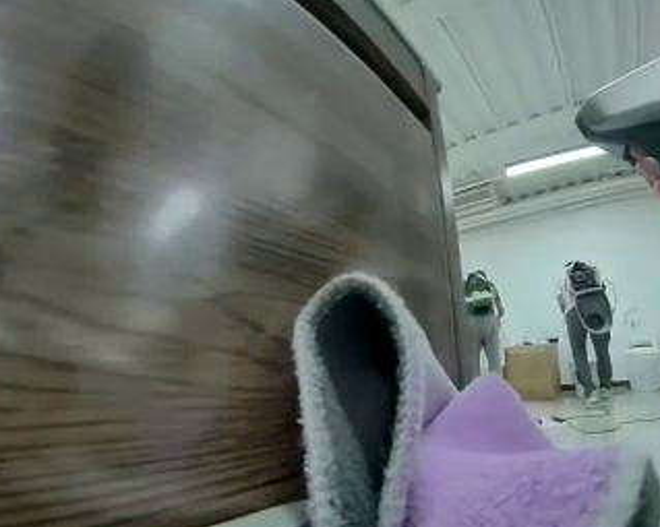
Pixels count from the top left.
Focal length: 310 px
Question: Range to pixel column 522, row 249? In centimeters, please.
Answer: Looks like 403.6 cm.

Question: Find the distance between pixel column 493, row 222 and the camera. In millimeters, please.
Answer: 4345 mm or so.

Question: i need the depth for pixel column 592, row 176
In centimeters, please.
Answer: About 346.6 cm.

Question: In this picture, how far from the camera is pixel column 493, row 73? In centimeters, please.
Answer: That's 244.7 cm.

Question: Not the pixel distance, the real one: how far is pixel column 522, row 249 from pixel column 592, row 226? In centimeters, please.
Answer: Around 105.2 cm, point to point.

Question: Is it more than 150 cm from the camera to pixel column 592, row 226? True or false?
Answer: true

